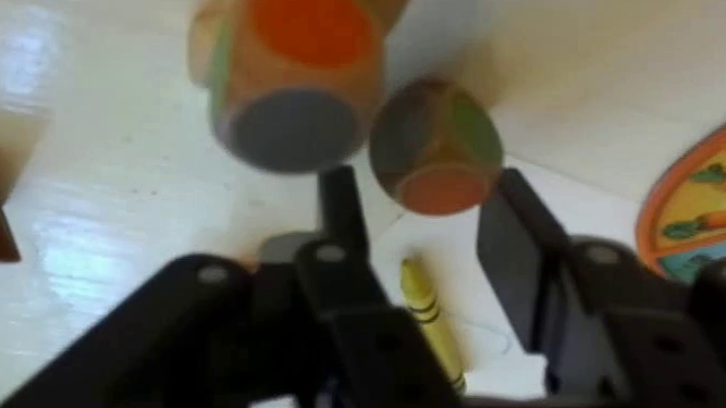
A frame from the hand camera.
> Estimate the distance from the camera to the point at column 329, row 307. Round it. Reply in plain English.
From the viewpoint of this photo, the point at column 329, row 307 is 0.11 m away.
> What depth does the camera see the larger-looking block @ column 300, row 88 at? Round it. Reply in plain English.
In this image, the depth of the larger-looking block @ column 300, row 88 is roughly 0.09 m.
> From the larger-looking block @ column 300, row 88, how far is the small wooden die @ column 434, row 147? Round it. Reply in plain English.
The distance separating the larger-looking block @ column 300, row 88 and the small wooden die @ column 434, row 147 is roughly 0.05 m.
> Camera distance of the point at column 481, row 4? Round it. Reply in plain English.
The point at column 481, row 4 lies at roughly 0.14 m from the camera.
